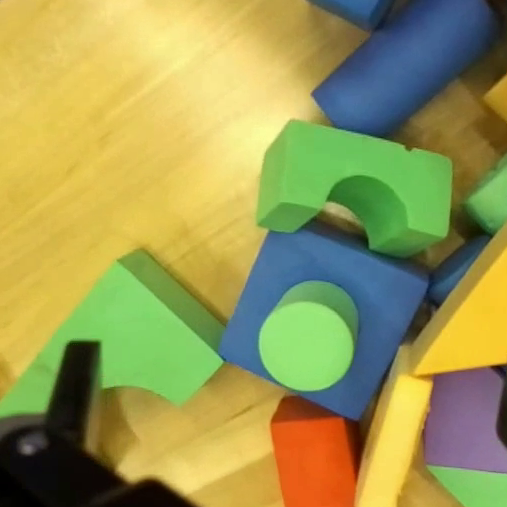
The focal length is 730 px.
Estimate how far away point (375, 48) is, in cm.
31.0
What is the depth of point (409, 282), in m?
0.327
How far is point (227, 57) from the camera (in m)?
0.367
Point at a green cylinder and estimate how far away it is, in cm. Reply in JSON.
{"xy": [307, 340], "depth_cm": 29.9}
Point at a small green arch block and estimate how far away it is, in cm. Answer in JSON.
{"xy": [295, 169], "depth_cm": 30.3}
